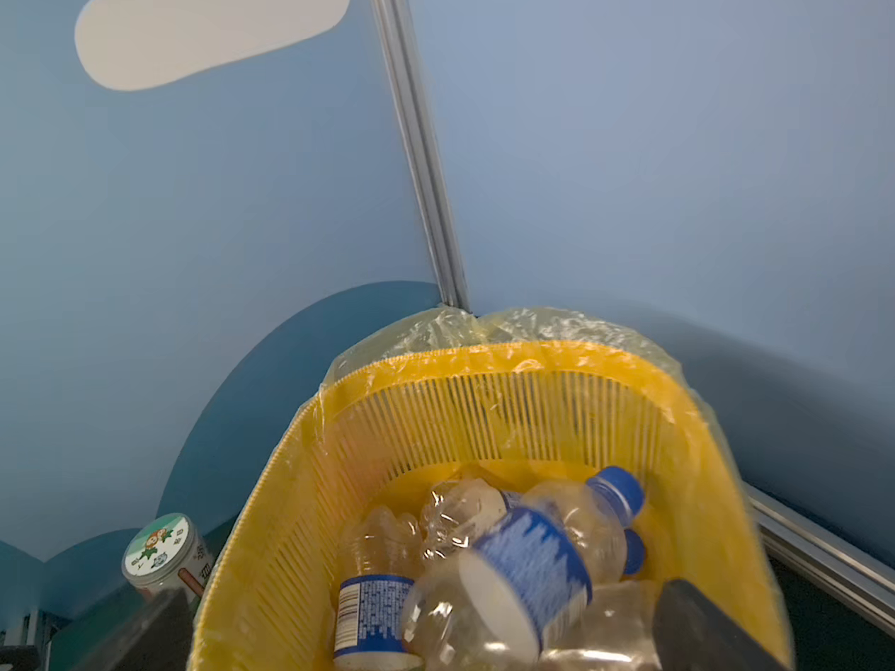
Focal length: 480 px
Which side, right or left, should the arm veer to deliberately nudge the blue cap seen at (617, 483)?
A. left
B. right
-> B
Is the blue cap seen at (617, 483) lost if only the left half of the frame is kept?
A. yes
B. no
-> A
